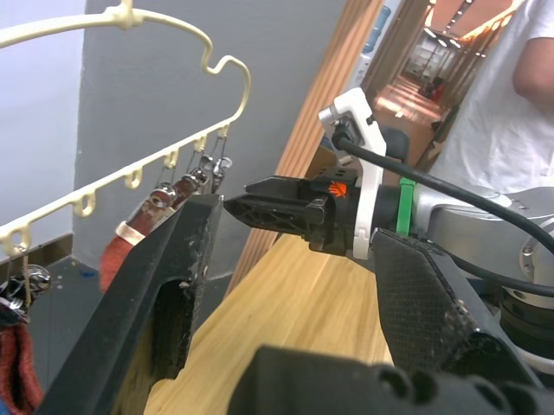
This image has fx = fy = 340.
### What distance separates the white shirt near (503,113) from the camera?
32.6 inches

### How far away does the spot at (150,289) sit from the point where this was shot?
2.4 inches

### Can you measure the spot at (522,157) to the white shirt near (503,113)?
4.6 inches

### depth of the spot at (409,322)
3.0 inches

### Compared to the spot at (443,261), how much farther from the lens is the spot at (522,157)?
29.5 inches

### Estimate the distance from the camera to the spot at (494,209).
7.2 inches

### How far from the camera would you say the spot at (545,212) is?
8.0 inches

